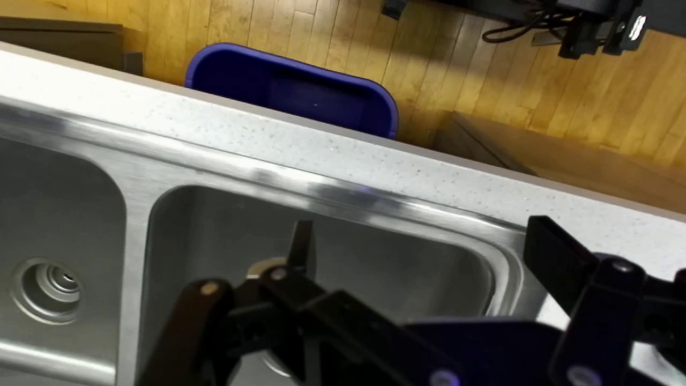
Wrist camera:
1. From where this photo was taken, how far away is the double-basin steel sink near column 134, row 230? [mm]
Looks like 394mm.
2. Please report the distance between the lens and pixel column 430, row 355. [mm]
The camera is 74mm from pixel column 430, row 355.
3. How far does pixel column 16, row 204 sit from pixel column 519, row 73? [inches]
Just about 47.0in.
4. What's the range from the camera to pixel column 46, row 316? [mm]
The camera is 601mm from pixel column 46, row 316.
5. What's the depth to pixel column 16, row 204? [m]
0.530m.
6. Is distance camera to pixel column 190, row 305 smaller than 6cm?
No.
